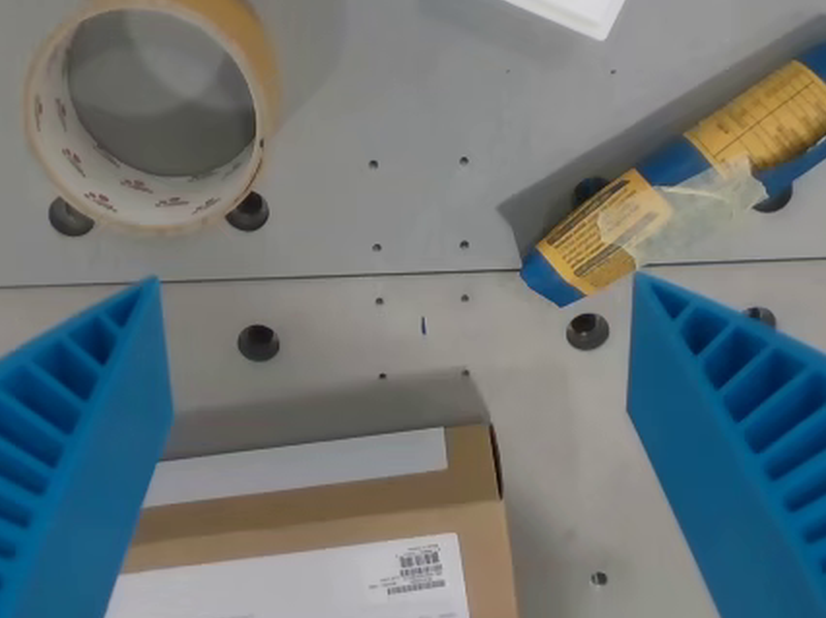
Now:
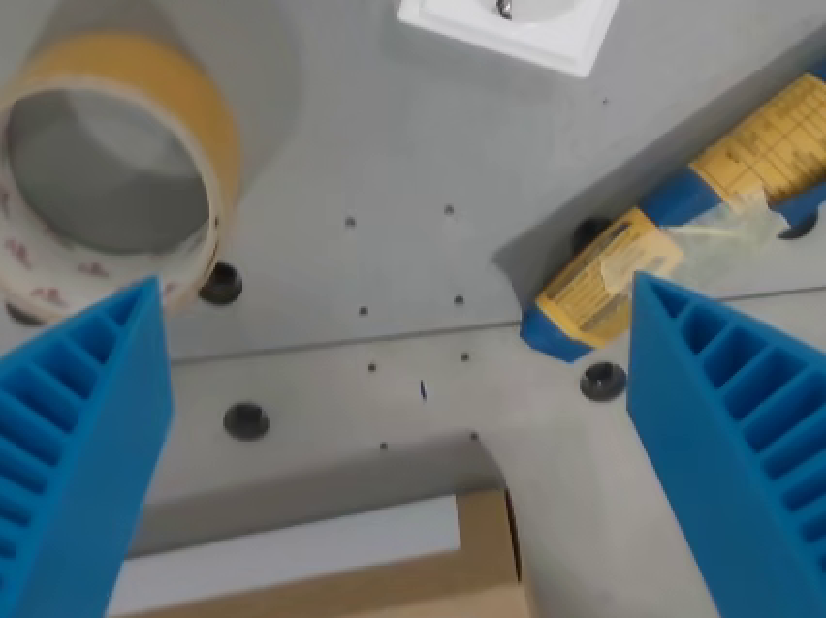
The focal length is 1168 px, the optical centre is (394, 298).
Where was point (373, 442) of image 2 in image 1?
[373, 372]
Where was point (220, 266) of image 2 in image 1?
[251, 195]
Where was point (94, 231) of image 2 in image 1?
[138, 151]
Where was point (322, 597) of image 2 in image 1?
[319, 504]
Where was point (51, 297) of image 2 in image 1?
[102, 201]
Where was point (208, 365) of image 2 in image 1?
[229, 286]
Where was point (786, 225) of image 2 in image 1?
[765, 195]
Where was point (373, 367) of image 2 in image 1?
[380, 300]
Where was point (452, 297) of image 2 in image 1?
[458, 241]
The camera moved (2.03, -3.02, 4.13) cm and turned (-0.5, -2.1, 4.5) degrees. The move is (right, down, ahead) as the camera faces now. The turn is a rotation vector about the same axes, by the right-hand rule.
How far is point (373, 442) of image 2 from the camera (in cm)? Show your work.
Same point in image 1: (373, 372)
Lens distortion: small
With the camera's turn undone = (373, 372) rotated by (0.5, 2.1, -4.5) degrees = (421, 362)
Parallax in y = 362 - 442 = -80 px
Pixels from centre = 362 - 298 = 64 px
Depth = (focal length × move down - pixels from centre × move ahead) / parallax = (1168 × (-3.02) - 64 × 4.13) / (-80) = (-3527.36 - 264.32) / (-80) = -3791.68 / (-80) = 47.4 cm
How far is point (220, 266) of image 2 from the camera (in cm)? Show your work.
Same point in image 1: (251, 195)
Lens distortion: small
With the camera's turn undone = (251, 195) rotated by (0.5, 2.1, -4.5) degrees = (286, 195)
Parallax in y = 195 - 266 = -71 px
Pixels from centre = 195 - 298 = -103 px
Depth = (focal length × move down - pixels from centre × move ahead) / parallax = (1168 × (-3.02) - (-103) × 4.13) / (-71) = (-3527.36 - (-425.39)) / (-71) = -3101.97 / (-71) = 43.7 cm
